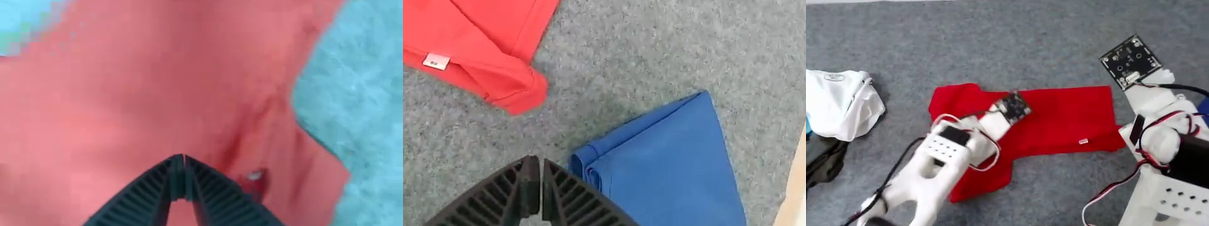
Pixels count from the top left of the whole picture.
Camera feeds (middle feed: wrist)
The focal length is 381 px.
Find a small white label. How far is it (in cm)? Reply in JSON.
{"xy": [436, 60], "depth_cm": 28.1}
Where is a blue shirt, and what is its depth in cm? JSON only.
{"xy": [668, 182], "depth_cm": 36.5}
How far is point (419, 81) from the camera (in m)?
0.285
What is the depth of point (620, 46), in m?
0.362
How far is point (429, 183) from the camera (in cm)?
28.6
